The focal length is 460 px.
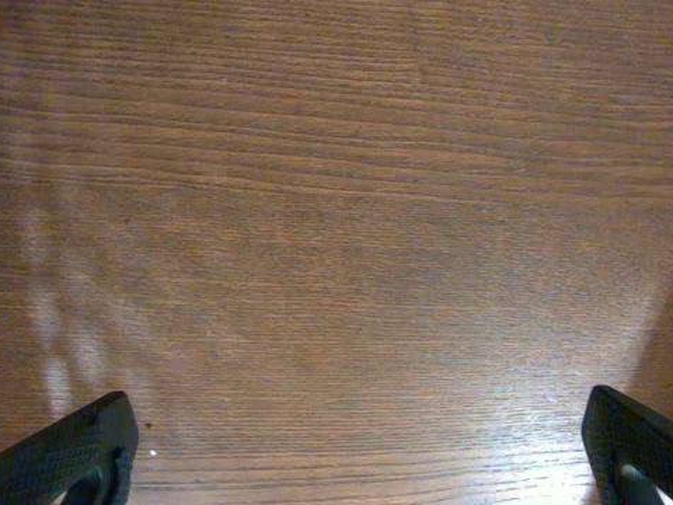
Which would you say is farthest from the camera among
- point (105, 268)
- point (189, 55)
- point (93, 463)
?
point (105, 268)

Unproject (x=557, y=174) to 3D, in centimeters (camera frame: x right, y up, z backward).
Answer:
(10.6, 3.7, -21.2)

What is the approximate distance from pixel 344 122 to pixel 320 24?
0.043 meters

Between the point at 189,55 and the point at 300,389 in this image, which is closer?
the point at 189,55

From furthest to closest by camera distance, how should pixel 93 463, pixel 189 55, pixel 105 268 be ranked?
pixel 105 268
pixel 189 55
pixel 93 463

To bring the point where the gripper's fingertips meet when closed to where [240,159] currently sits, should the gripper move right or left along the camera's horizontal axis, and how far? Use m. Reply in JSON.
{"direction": "left", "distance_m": 0.049}

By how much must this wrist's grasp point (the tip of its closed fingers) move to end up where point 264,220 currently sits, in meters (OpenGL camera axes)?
(-0.039, 0.049, -0.123)

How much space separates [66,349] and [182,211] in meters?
0.093

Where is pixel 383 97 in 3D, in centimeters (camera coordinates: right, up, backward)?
(2.2, 7.0, -20.6)

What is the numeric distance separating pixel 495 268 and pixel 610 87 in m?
0.099

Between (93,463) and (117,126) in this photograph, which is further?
(117,126)

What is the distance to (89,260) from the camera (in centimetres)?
22.3

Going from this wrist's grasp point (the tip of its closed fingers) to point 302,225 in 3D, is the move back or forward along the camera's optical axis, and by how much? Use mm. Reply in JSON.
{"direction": "forward", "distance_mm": 123}

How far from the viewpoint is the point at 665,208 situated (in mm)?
214

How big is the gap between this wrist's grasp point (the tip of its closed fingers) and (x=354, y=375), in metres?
0.142

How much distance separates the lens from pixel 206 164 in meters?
0.213

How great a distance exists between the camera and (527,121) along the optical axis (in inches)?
8.14

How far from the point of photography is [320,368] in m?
0.233

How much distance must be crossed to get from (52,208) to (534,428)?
0.267 m

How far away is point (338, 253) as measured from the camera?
0.221m

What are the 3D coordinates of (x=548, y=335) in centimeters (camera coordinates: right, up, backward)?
(11.0, -4.3, -22.8)

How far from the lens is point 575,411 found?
0.779 feet

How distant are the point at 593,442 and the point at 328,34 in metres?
0.184

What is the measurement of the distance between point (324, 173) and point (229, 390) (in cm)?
12.1

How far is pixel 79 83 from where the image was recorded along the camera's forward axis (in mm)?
207

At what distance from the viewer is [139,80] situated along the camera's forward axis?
206 millimetres

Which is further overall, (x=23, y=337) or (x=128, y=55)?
(x=23, y=337)
